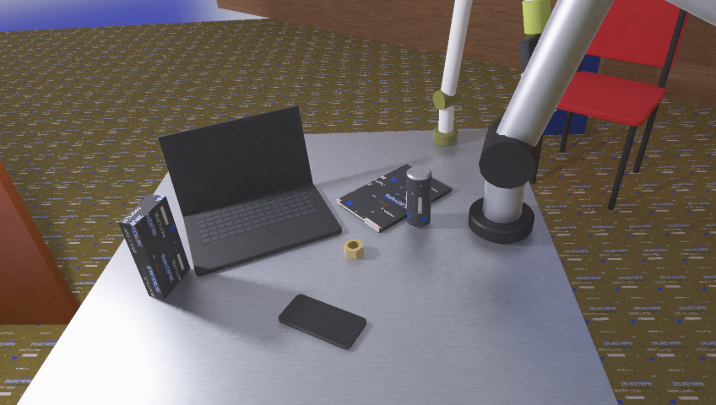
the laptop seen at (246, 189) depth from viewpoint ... 124.2 centimetres
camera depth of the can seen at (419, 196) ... 108.8 centimetres
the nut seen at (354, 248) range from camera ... 109.8 centimetres
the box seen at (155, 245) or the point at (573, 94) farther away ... the point at (573, 94)
